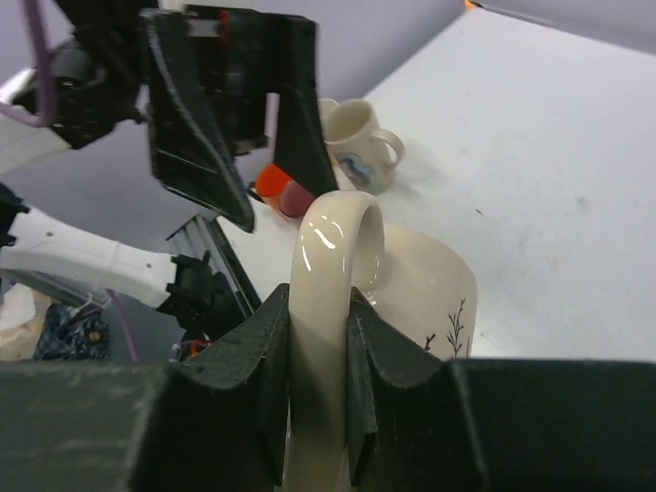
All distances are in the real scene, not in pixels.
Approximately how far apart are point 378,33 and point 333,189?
2.272 feet

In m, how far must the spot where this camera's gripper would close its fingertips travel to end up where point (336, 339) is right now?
0.041

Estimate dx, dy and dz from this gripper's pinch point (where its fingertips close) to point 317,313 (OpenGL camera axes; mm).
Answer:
(1, 0, 39)

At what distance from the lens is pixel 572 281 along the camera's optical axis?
0.476 m

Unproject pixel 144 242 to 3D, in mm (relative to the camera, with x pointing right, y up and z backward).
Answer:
(-387, 5, -855)

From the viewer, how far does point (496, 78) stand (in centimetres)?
70.7

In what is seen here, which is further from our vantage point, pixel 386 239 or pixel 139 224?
pixel 139 224

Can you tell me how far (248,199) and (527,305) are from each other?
1.308ft

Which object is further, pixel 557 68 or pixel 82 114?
pixel 557 68

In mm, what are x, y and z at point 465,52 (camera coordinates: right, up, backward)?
(273, 374, -779)

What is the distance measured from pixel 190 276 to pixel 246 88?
372 mm

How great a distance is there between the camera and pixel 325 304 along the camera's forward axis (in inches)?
4.36

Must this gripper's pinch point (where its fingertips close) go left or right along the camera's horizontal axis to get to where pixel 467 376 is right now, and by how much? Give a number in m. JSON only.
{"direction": "right", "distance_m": 0.016}

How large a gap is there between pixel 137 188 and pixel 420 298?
2.437 feet

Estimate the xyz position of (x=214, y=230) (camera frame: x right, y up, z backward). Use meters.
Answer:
(-0.229, 0.030, -0.833)

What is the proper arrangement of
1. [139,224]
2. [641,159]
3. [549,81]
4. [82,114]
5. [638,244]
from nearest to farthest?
[82,114], [638,244], [641,159], [549,81], [139,224]

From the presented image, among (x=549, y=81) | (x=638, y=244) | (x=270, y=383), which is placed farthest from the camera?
(x=549, y=81)

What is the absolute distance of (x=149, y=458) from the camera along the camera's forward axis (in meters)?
0.034

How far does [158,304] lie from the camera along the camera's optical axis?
558mm

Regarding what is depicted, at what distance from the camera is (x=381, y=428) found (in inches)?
2.53

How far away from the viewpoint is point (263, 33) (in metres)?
0.256

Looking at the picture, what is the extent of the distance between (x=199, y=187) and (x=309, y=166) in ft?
0.240

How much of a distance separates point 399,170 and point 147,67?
525 millimetres

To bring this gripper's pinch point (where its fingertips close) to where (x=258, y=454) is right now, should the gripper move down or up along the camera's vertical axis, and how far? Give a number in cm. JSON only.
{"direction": "down", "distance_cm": 2.1}

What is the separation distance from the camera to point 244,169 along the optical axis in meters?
0.859

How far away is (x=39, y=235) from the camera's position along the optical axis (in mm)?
466

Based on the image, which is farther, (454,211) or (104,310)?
(104,310)
